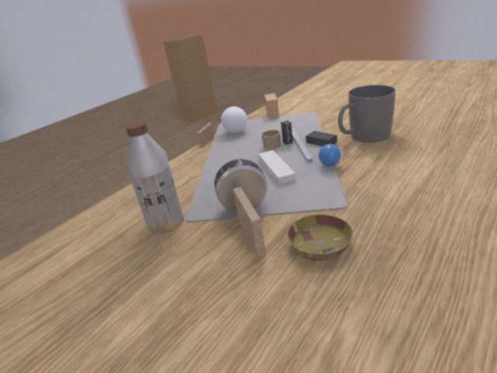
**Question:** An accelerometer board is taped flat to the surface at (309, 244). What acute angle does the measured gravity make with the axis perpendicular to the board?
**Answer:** 0°

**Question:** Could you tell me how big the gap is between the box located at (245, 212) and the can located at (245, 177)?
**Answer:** 0.6 inches

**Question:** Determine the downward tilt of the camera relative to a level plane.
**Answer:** 29°

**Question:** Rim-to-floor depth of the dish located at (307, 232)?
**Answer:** 0.6 inches

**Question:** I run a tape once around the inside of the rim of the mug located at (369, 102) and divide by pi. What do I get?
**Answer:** 3.6 inches

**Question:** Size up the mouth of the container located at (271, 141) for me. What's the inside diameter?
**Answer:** 1.5 inches

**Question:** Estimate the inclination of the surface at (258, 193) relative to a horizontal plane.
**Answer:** 89°

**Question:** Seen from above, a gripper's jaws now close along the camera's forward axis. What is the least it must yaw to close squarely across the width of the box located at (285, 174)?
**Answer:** 74°

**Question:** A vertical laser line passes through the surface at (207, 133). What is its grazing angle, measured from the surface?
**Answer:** 1°

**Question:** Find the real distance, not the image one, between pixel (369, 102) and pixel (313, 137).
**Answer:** 5.3 inches

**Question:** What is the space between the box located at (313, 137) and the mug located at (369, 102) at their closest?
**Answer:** 0.5 inches

